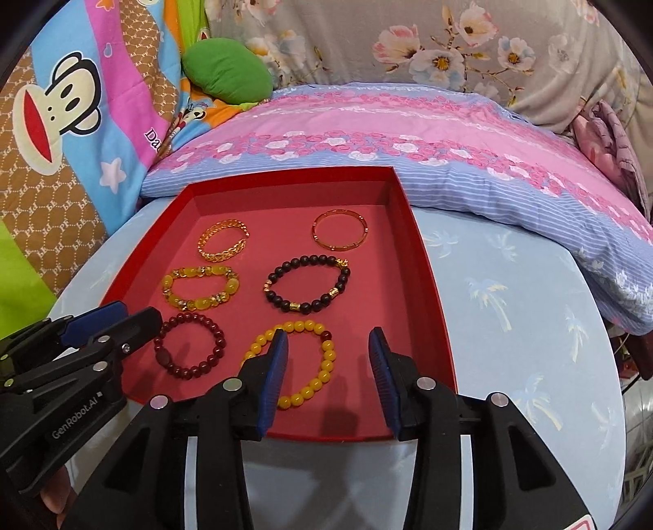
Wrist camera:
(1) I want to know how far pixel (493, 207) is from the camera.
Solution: It's about 23.3 cm away.
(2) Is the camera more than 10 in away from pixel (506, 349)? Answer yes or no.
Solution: No.
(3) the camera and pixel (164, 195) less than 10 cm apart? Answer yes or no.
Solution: No.
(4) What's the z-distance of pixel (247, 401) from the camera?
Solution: I'd say 7.3 cm.
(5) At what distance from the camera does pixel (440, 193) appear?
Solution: 24.5 cm.
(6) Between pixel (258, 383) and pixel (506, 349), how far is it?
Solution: Best guess: 16.8 cm.
